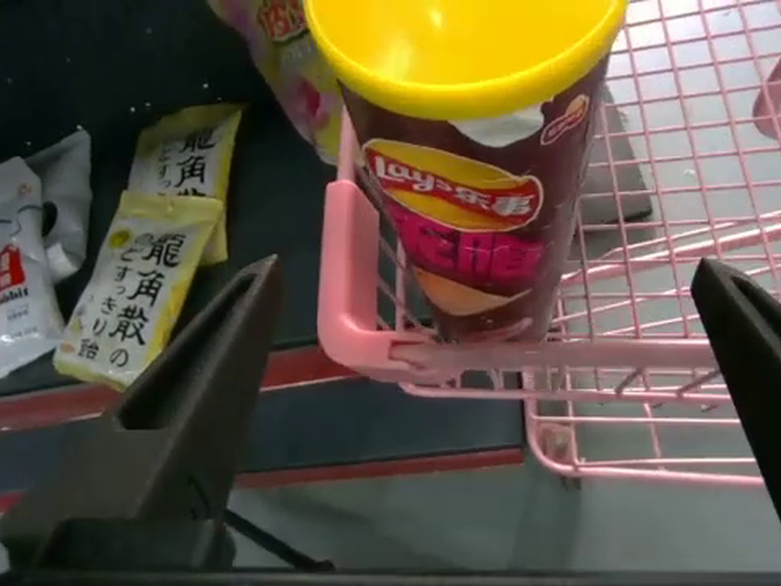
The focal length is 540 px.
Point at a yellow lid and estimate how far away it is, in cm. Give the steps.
Position in the image: (445, 59)
Edge pixels: (327, 59), (597, 59)
Span in pixels = 597 - 327 = 270 px
Real span ~ 5.3 cm
Distance from the camera = focal length * real span / span in pixels = 540 * 5.3 / 270 = 10.6 cm
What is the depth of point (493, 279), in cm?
18.3
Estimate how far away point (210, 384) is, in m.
0.084
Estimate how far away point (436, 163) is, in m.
0.125
